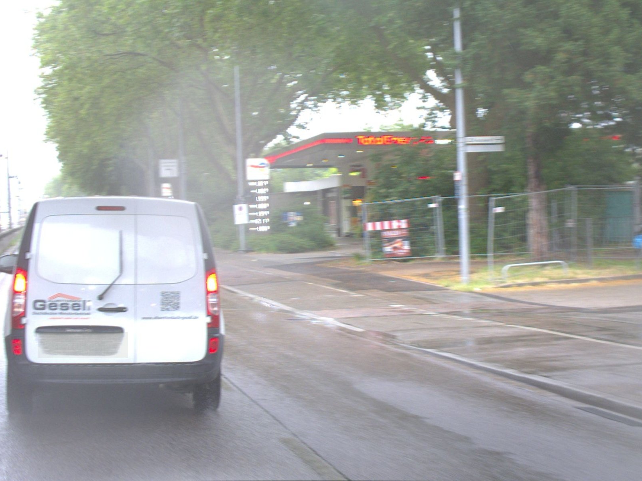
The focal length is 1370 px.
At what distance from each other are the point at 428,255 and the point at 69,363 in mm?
33344

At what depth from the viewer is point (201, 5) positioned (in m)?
40.9

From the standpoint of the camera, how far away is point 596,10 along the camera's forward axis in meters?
29.3

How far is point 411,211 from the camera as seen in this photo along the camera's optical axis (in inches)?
1718

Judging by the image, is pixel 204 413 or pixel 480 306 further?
pixel 480 306

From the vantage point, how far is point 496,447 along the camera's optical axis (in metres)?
9.70

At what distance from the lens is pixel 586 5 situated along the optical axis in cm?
2922

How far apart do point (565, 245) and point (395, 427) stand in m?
24.3

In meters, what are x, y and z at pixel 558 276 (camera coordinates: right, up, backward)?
(5.41, -0.81, -31.41)

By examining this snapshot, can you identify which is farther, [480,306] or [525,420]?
[480,306]

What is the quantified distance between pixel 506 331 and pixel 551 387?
252 inches

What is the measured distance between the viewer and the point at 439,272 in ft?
120

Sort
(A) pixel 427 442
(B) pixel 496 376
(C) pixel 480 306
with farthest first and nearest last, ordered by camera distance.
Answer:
(C) pixel 480 306 > (B) pixel 496 376 > (A) pixel 427 442

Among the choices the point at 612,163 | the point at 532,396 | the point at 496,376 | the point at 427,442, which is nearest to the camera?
the point at 427,442

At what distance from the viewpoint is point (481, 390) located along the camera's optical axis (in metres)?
13.5

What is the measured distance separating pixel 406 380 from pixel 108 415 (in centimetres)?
414

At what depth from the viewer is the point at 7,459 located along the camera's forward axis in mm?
10005

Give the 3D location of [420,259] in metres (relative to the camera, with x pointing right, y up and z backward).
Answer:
(3.09, -0.60, -42.83)

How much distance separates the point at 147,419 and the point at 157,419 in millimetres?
426

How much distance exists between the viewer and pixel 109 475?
8.55 metres

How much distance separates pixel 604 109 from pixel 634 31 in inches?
70.5

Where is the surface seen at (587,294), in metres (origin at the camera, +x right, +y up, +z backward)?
(5.51, -1.10, -28.54)
